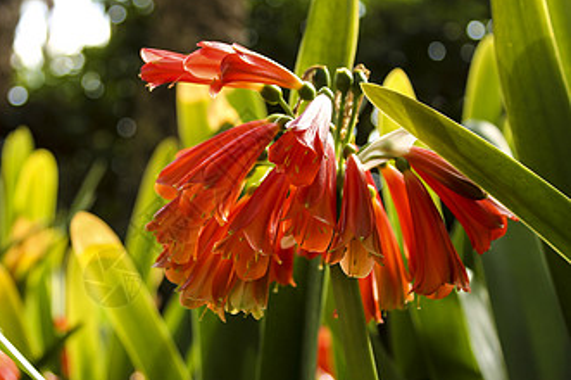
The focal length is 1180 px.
the orange tubular flower @ (214, 68) length ... 4.7 centimeters.
further back: the curved leaf blade @ (332, 21) or the orange tubular flower @ (214, 68) ... The curved leaf blade.
the orange tubular flower @ (214, 68) grasp width ... 1.5 centimeters.
